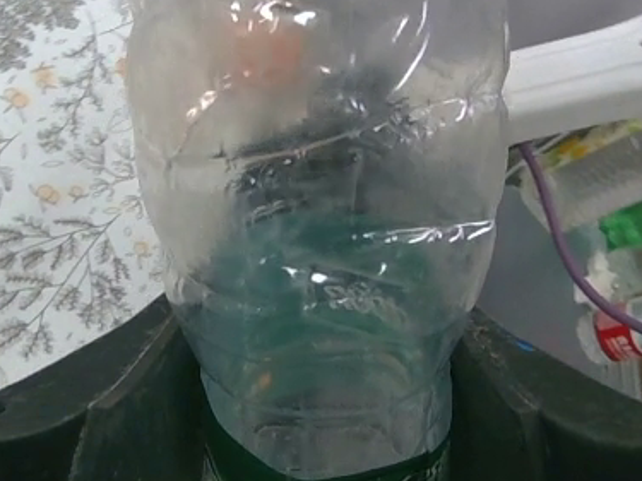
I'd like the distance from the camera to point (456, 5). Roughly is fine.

I'd estimate 3 inches.

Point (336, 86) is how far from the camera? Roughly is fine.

It's roughly 3 inches from the lens.

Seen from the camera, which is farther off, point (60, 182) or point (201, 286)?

I think point (60, 182).

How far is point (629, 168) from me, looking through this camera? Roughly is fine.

Around 29 inches.

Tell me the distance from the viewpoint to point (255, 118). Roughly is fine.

3 inches or so.

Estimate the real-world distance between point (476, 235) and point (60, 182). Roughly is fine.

~15 inches

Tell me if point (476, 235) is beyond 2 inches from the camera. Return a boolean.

true

